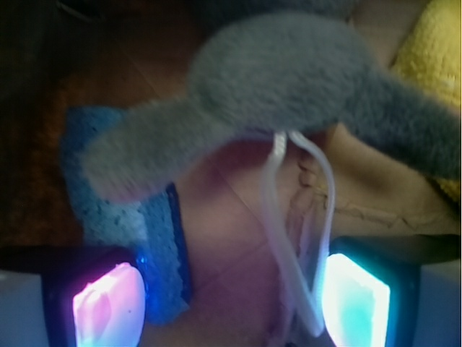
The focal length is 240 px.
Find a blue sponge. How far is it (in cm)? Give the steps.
Position in the image: (146, 227)
Opposite edges: (84, 228), (176, 195)
Size in the image = √((176 − 84)² + (228 − 195)²) = 98 px
Physical size ≈ 3.0 cm
Distance = focal length × physical size ÷ size in the image = 240 × 3.0 ÷ 98 = 7.3 cm
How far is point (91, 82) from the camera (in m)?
0.089
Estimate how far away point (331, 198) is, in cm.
7.4
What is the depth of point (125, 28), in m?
0.086
